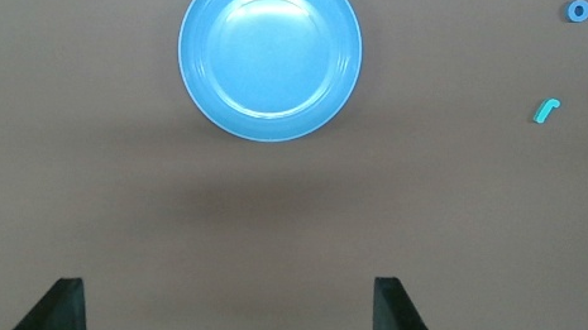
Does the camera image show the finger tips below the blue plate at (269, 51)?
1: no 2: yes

2

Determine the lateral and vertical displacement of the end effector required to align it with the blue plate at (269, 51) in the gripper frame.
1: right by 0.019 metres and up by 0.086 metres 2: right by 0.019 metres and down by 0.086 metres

1

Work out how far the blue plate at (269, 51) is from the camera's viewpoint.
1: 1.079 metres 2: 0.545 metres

2

